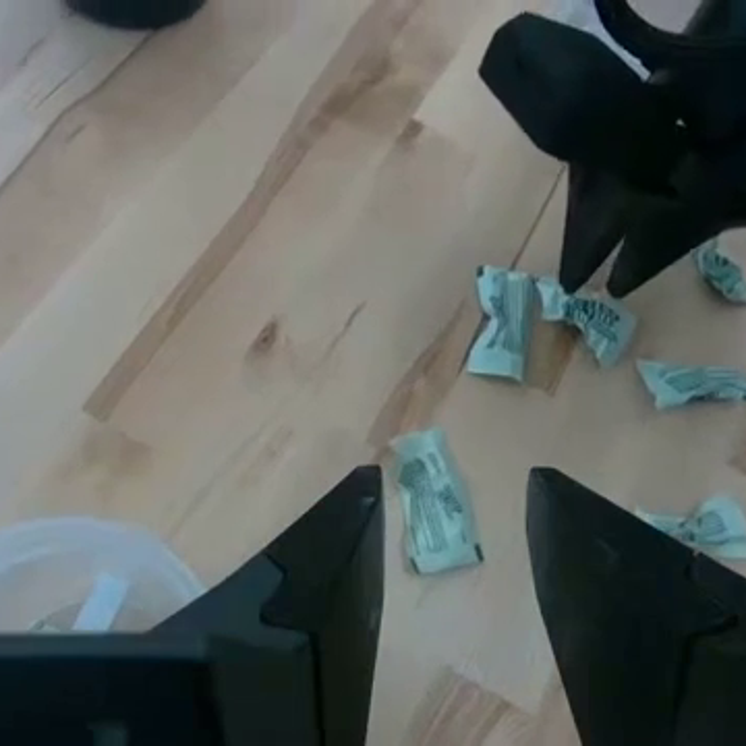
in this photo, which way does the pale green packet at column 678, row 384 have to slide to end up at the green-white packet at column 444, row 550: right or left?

Left.

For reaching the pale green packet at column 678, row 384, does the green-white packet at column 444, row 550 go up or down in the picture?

Up.

